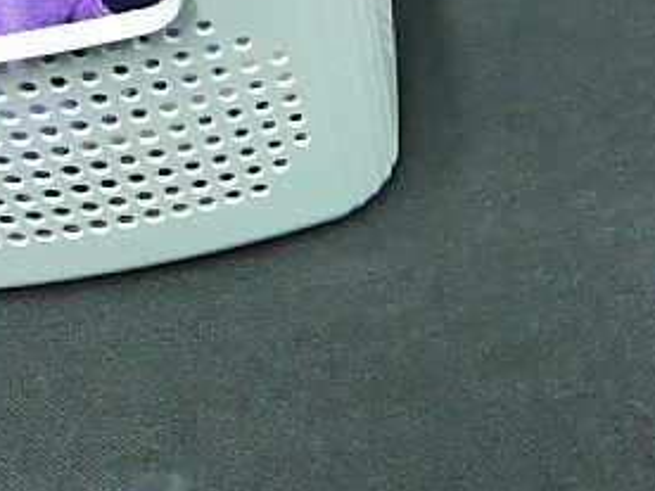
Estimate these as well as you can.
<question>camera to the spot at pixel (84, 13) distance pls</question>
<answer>45.8cm</answer>
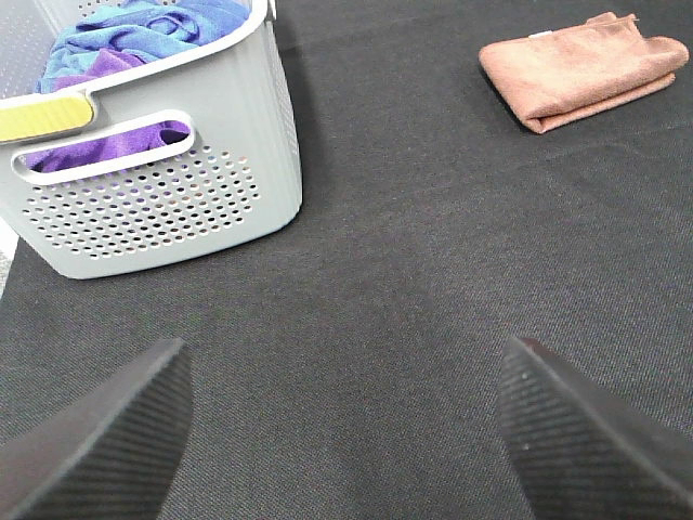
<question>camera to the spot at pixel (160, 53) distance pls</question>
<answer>52.9cm</answer>
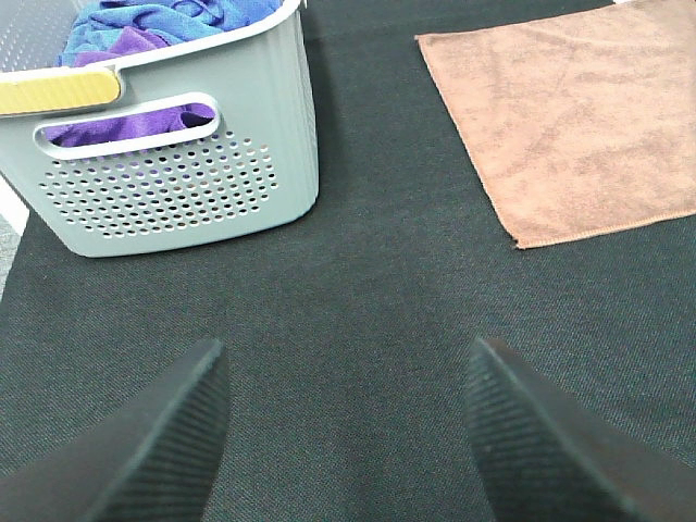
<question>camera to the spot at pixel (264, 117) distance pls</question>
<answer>38.2cm</answer>
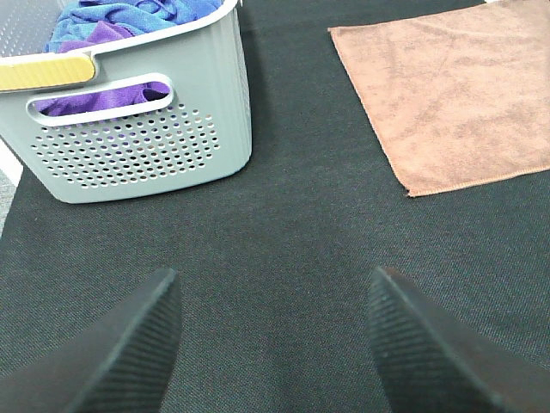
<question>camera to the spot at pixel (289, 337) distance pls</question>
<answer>36.1cm</answer>
